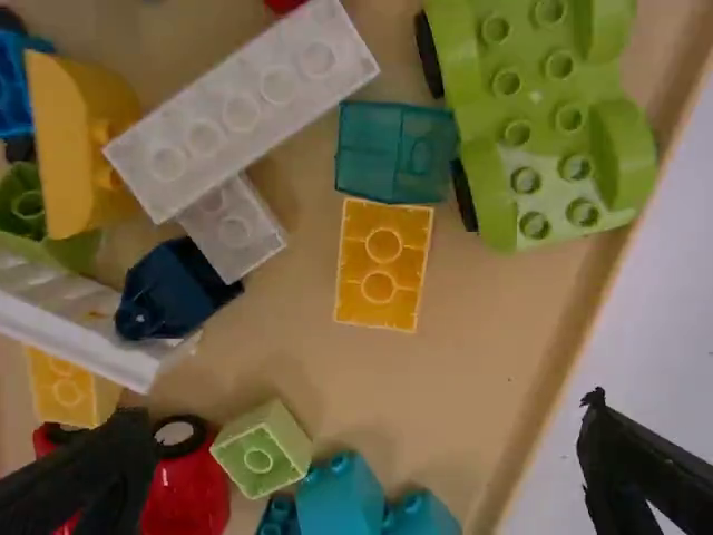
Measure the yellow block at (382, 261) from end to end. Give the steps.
Physical span ≈ 4.7 cm
Endpoints: (375, 326), (389, 205)
Span in the image = √((389 − 375)² + (326 − 205)²) = 122 px
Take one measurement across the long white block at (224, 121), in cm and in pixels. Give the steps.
Physical span ≈ 9.7 cm
Endpoints: (130, 189), (354, 29)
Span in the image = √((354 − 130)² + (189 − 29)²) = 275 px
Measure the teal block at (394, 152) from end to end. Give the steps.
Physical span ≈ 4.2 cm
Endpoints: (338, 148), (454, 158)
Span in the image = √((454 − 338)² + (158 − 148)²) = 116 px
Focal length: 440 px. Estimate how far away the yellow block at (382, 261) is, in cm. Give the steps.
Depth = focal length × physical span / span in the image = 440 × 4.7 / 122 = 17.0 cm
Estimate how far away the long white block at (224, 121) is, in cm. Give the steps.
Depth = focal length × physical span / span in the image = 440 × 9.7 / 275 = 15.5 cm
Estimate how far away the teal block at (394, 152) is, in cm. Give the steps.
Depth = focal length × physical span / span in the image = 440 × 4.2 / 116 = 15.9 cm
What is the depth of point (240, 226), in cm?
17.1
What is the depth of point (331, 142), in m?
0.17
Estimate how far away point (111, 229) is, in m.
0.20
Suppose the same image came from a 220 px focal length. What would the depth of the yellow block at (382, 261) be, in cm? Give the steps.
Depth = focal length × physical span / span in the image = 220 × 4.7 / 122 = 8.5 cm
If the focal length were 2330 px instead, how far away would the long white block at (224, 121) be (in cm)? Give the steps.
Depth = focal length × physical span / span in the image = 2330 × 9.7 / 275 = 82.2 cm
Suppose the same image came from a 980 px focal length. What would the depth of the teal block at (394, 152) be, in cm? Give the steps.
Depth = focal length × physical span / span in the image = 980 × 4.2 / 116 = 35.5 cm
